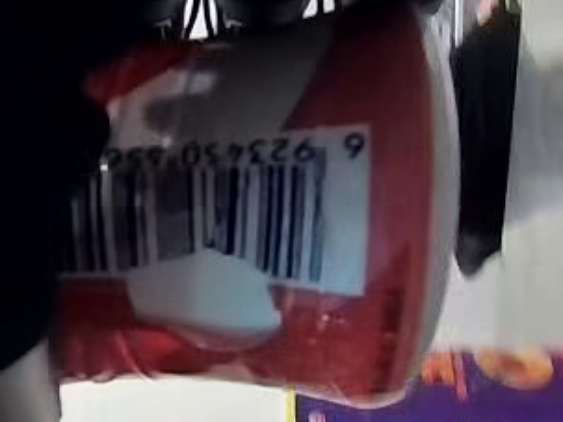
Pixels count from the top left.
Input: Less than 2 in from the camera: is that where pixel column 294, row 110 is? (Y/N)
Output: N
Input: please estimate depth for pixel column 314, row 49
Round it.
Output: 3 in
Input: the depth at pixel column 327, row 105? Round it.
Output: 3 in
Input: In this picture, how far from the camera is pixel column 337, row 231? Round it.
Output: 3 in
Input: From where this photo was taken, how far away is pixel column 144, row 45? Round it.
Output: 4 in
